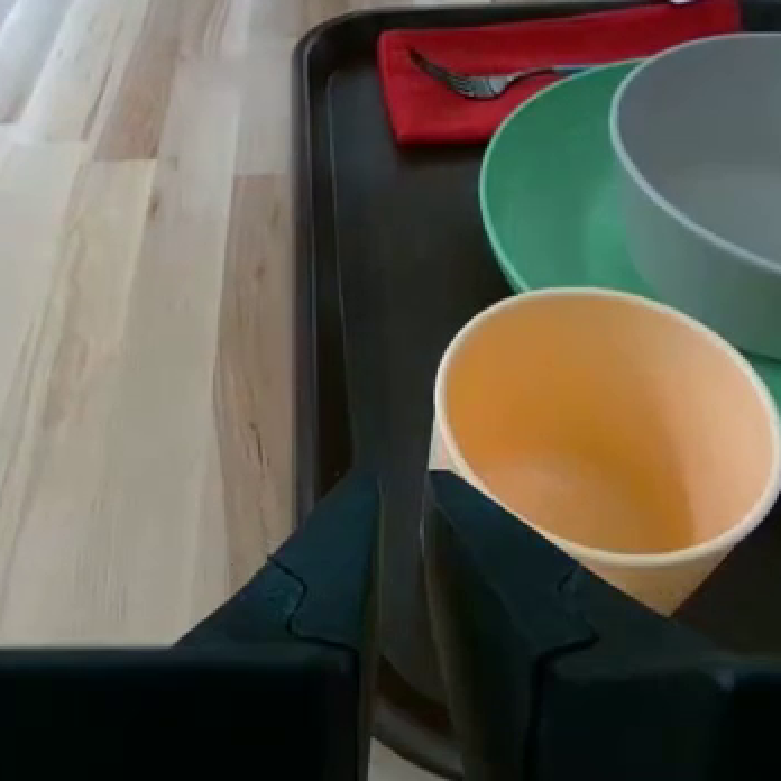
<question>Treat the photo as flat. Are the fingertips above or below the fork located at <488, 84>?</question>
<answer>In the photo, the fingertips are below the fork located at <488, 84>.</answer>
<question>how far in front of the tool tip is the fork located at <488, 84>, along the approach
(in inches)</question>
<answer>That'd be 14.7 in.</answer>
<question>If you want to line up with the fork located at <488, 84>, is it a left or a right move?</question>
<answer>Looks like right.</answer>
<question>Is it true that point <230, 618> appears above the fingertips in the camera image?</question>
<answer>No.</answer>
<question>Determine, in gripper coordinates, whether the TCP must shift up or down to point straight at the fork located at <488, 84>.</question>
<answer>Move the gripper up.</answer>
